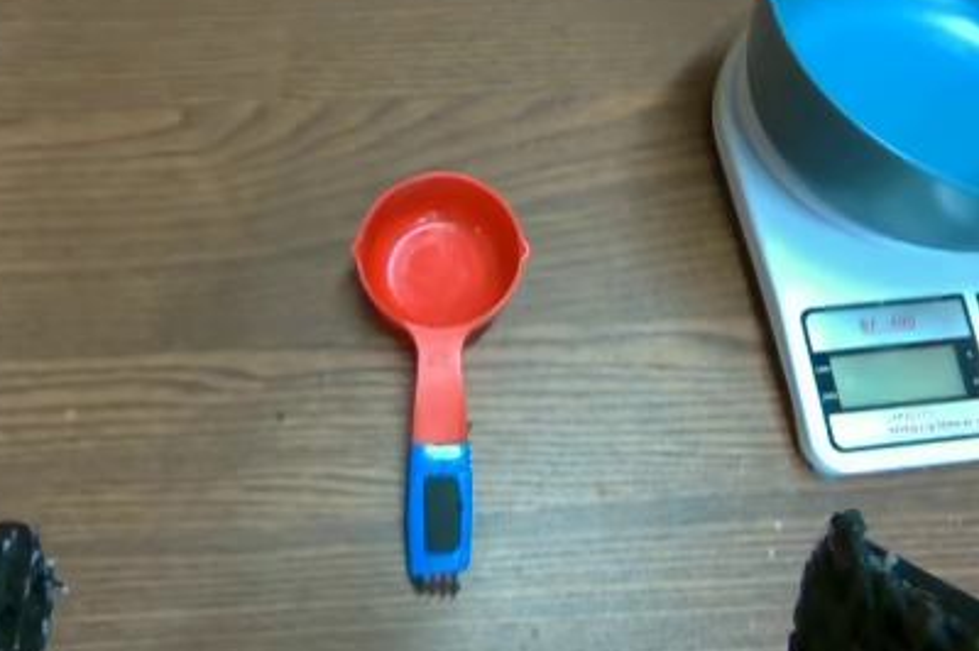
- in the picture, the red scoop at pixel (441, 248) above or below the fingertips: above
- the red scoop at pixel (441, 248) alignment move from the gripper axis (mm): right 3, down 56
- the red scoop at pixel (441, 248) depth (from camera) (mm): 326
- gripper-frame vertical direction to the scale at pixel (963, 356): down
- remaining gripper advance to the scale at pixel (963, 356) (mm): 192
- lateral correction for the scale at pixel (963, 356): right
